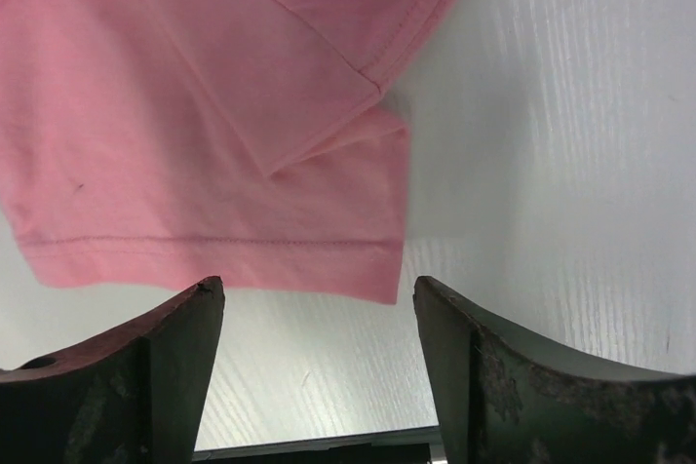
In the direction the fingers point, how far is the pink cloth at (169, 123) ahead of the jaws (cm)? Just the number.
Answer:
5.5
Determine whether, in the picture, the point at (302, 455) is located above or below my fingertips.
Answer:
below
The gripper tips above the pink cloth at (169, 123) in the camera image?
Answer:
no
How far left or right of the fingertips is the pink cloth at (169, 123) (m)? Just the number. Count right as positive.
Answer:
-0.058
